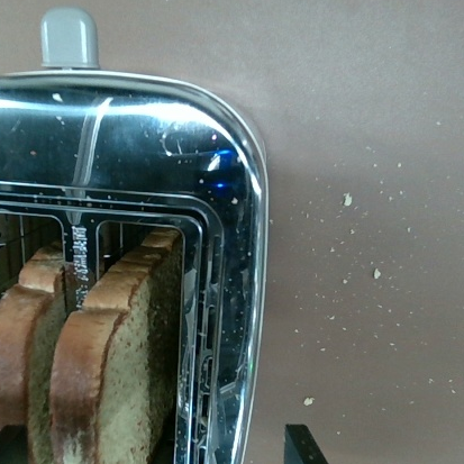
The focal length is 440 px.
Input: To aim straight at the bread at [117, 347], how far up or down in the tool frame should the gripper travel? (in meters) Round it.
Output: 0.03 meters up
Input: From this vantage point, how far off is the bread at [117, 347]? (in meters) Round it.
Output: about 0.17 meters
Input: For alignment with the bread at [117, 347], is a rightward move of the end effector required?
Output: no
